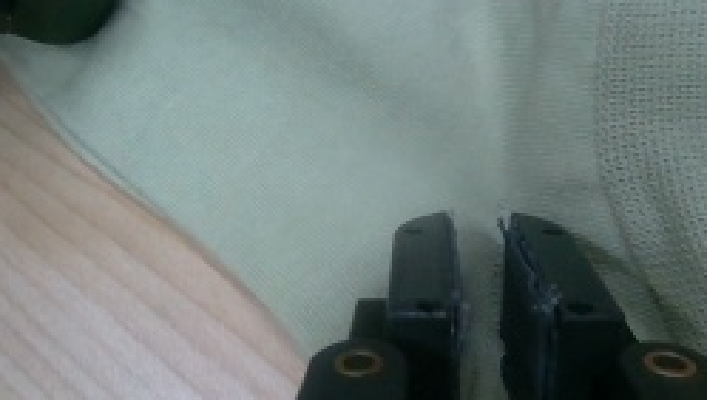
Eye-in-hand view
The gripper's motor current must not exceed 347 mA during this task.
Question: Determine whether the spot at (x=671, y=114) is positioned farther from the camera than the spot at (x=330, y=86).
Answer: No

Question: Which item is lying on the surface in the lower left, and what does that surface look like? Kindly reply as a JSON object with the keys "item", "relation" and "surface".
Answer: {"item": "fabric", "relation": "on", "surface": "light wood-grain surface"}

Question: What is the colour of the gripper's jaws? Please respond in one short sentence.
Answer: The gripper's jaws are black.

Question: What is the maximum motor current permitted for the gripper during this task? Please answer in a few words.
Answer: 347 mA

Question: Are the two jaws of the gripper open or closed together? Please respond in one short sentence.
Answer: The two jaws are open, with a gap between them.

